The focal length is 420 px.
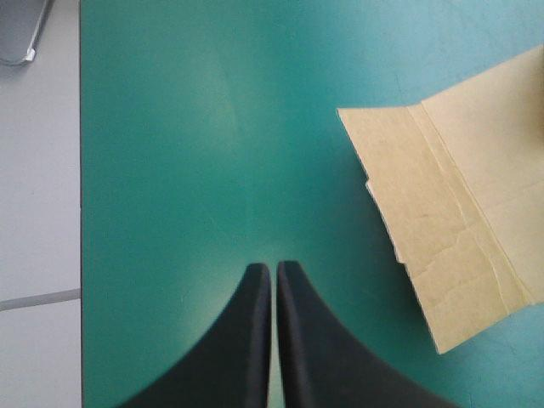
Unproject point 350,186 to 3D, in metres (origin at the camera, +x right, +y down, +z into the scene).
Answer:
(0.072, 0.003, 0.369)

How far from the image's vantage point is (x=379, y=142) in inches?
12.75

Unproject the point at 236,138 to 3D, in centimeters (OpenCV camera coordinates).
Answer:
(-3.2, -4.4, 41.7)

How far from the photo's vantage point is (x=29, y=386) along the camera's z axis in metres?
1.535

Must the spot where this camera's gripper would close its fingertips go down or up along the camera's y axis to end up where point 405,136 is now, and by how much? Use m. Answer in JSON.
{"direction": "up", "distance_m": 0.070}

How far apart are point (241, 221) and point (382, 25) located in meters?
0.223

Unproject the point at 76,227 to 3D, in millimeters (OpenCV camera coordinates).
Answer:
(-721, 166, 1585)

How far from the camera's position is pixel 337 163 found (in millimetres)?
377

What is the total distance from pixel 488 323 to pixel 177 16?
42.1cm

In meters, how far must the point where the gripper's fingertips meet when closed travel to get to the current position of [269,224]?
0.268

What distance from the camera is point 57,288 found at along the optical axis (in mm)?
1568

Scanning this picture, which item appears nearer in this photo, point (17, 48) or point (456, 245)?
point (456, 245)

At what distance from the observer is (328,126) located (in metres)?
0.387

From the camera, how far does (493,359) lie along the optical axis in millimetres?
310

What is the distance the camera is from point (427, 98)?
0.362 meters

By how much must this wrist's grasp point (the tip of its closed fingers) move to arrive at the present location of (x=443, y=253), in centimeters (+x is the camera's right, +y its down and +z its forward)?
(12.9, 2.2, 19.8)

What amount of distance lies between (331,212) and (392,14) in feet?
0.627

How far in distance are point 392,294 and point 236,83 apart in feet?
0.818

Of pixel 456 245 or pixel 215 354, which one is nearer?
pixel 215 354

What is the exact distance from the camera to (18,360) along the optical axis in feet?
5.161

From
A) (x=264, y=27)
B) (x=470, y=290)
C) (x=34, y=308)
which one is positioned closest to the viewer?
(x=470, y=290)

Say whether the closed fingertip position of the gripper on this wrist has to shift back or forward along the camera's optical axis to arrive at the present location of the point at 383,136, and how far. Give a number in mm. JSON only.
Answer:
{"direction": "forward", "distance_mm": 209}

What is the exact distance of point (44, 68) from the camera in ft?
5.949

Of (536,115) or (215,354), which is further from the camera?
(536,115)

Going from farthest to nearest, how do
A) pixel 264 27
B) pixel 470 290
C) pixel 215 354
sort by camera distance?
1. pixel 264 27
2. pixel 470 290
3. pixel 215 354

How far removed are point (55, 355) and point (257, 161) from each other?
1486 millimetres

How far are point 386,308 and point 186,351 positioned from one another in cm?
18.7
